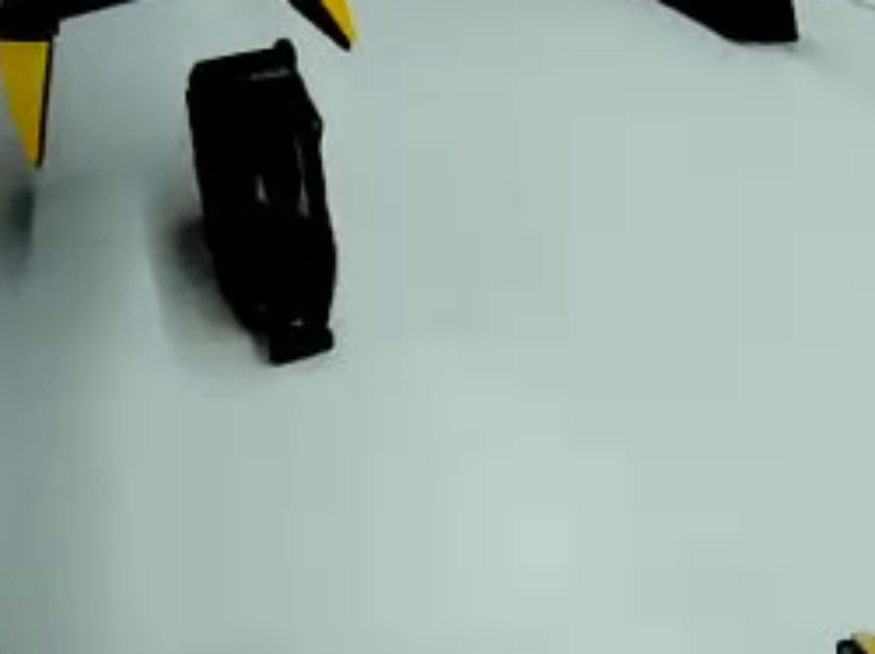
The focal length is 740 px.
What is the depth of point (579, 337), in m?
0.267
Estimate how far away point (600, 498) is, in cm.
21.6
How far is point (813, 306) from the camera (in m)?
0.271
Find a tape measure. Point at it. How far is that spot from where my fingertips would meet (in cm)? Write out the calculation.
Where the fingertips would meet: at (432, 617), depth: about 12.5 cm
Tape measure: at (260, 201), depth: about 26.4 cm
Ahead = object depth - fingertip depth = 26.4 - 12.5 = 13.9 cm
Right of the fingertips: about -5.8 cm
Down from the fingertips: about -9.0 cm
Total distance = sqrt(ahead^2 + right^2 + down^2) = sqrt(13.9^2 + (-5.8)^2 + (-9.0)^2) = 17.5 cm
